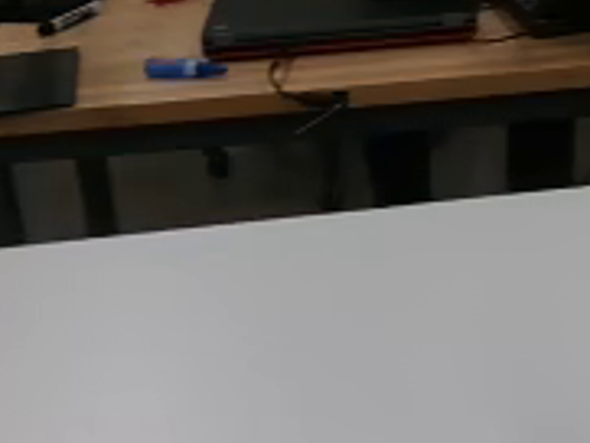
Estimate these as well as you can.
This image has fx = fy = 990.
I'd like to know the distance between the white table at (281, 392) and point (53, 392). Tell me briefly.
roughly 0.133m
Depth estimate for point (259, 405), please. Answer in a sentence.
I'd say 0.556m.
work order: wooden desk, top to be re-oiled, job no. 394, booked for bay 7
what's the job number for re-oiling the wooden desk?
the job number is 394.
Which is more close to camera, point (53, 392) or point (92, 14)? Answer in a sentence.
Point (53, 392) is closer.
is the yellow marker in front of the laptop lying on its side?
it's lying on its side, but it's blue, not yellow.
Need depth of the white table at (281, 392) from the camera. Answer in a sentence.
It's about 0.563m away.
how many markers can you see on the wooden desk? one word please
two
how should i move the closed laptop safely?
keep it level, mind the cable
